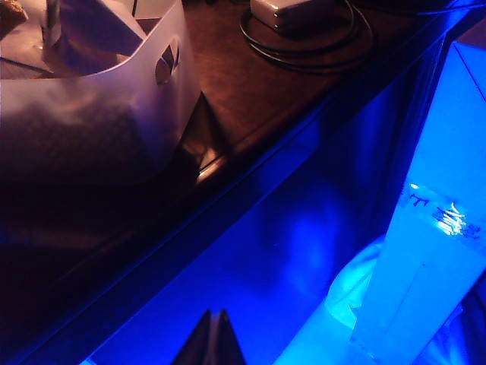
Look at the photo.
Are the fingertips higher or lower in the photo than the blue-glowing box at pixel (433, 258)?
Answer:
Lower.
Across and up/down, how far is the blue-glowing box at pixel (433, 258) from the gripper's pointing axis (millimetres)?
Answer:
239 mm to the right; 231 mm down.
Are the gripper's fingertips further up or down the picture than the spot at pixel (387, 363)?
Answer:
Up.
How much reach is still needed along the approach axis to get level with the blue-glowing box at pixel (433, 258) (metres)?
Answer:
About 0.266 m.
